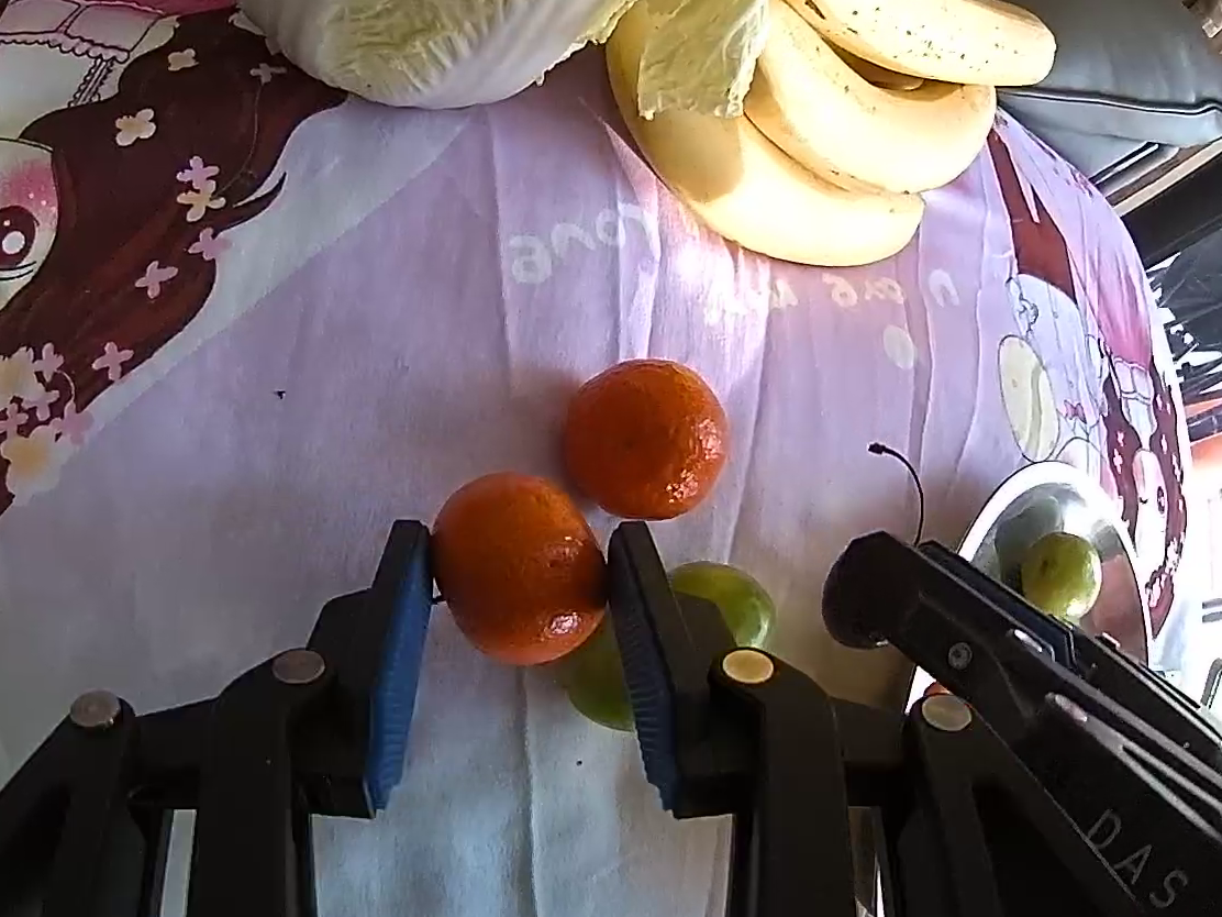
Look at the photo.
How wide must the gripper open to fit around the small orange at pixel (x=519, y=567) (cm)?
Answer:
2.9 centimetres
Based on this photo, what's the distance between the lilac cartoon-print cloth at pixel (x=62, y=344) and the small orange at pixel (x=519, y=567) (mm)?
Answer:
125 millimetres
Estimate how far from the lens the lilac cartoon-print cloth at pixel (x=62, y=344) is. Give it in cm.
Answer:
14.1 centimetres
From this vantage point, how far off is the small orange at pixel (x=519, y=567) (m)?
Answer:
0.110 metres
